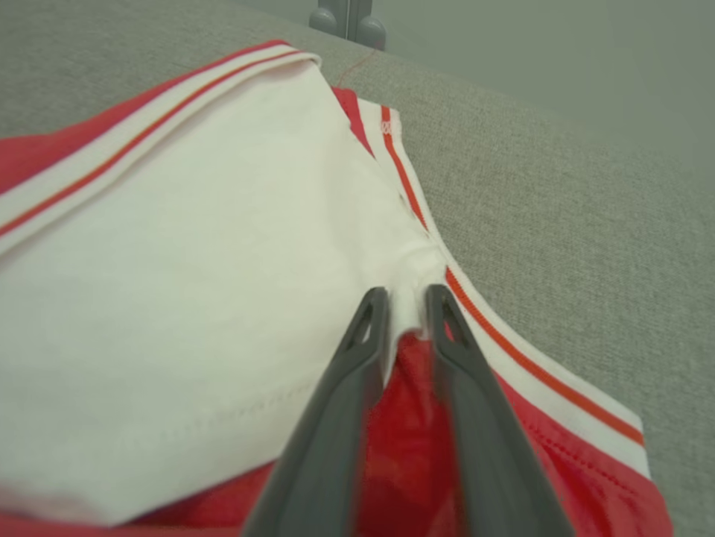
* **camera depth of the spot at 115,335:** 9.3 cm
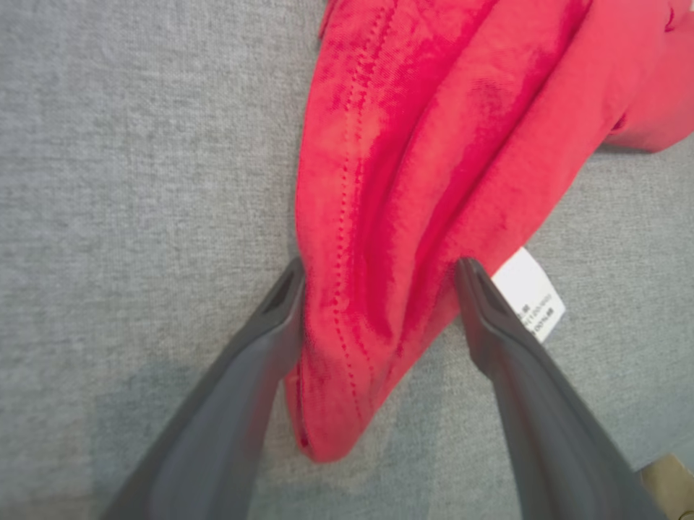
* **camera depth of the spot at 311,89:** 10.4 cm
